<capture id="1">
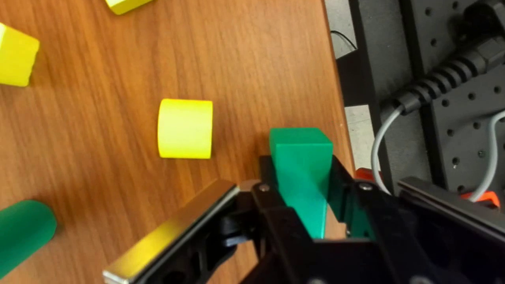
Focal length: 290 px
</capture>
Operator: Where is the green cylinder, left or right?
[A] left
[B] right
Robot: [A]
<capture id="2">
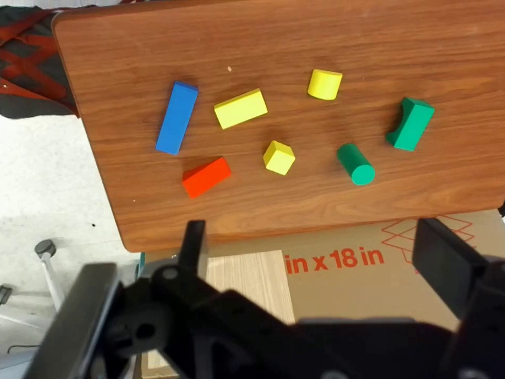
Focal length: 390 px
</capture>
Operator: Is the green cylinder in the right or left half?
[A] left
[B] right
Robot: [B]
